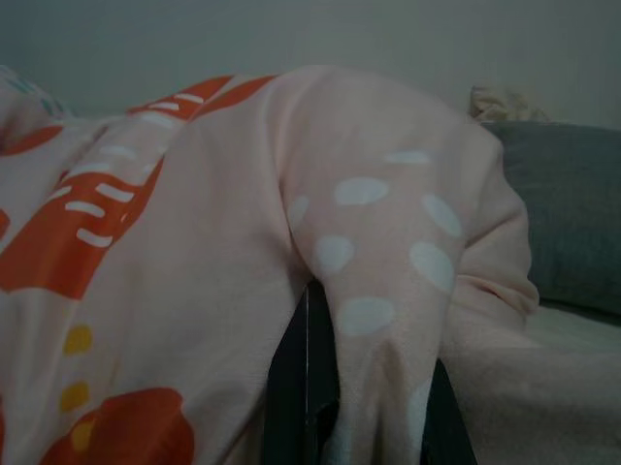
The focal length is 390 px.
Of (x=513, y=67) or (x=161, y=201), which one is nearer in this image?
(x=161, y=201)

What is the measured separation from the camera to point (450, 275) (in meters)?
0.084

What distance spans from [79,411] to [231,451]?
46mm

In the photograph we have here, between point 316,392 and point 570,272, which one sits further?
point 570,272

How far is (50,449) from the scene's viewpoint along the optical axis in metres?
0.094

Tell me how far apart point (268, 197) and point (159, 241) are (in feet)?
0.117

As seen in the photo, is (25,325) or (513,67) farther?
(513,67)

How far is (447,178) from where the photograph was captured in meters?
0.110

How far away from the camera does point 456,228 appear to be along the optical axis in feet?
0.315

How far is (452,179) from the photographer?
0.112 m

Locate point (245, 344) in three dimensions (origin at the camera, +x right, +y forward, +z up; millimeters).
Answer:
(-14, 90, -26)

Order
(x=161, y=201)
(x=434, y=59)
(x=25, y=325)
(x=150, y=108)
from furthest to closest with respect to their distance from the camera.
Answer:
(x=434, y=59) → (x=150, y=108) → (x=161, y=201) → (x=25, y=325)

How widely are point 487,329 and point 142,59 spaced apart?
37.88 inches

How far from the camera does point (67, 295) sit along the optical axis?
0.387 feet

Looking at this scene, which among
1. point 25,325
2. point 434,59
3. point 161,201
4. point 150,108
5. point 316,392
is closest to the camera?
point 316,392

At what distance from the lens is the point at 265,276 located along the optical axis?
10.4 centimetres

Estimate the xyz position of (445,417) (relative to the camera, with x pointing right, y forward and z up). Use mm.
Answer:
(22, 62, -29)

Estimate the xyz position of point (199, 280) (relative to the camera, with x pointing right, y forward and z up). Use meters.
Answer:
(-0.029, 0.107, -0.013)

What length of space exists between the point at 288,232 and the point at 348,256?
2.7 cm

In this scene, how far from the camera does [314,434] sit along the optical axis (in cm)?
6.1

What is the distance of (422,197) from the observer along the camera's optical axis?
9.6 centimetres

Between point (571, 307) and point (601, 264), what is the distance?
0.171ft
